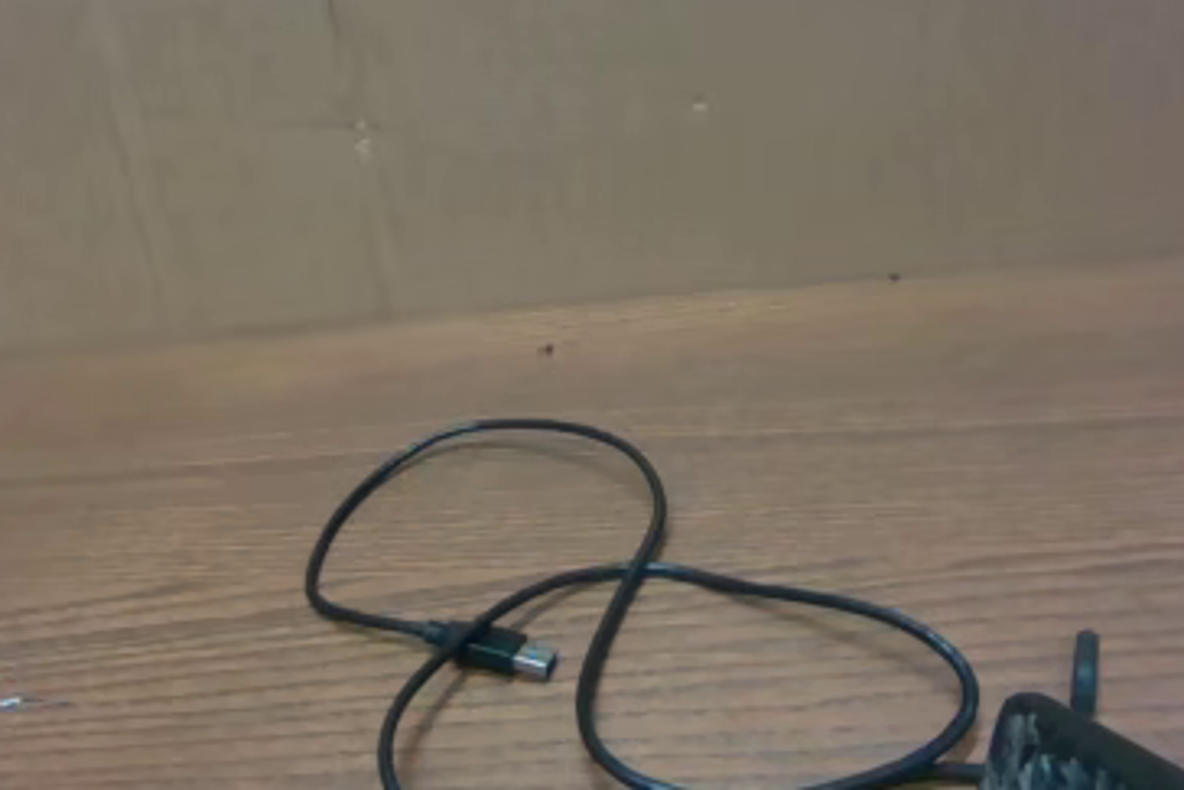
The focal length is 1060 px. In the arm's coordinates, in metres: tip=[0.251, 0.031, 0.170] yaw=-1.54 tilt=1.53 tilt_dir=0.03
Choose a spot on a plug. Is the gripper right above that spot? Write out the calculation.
Plug: pixel (509, 655)
Spot straight below the gripper: below the image
Gap right in the image ≈ -0.017 m
Gap up in the image ≈ 0.208 m
Image right, in the arm's axes = (cos(yaw), sin(yaw)) = (cos(-1.54), sin(-1.54)) = (0.031, -1.000)
Image up, in the arm's axes = (-sin(yaw), cos(yaw)) = (1.000, 0.031)
Move = gap right × image right + gap up × image up = -0.017 × (0.031, -1.000) + 0.208 × (1.000, 0.031) = (0.207, 0.023) m
New position = tip + move = (0.251, 0.031) + (0.207, 0.023) = (0.458, 0.054) m
Distance to move = √(0.207² + 0.023²) = 0.208 m
Lined up (within 0.02 m)? 0.208 ≥ 0.02, so no
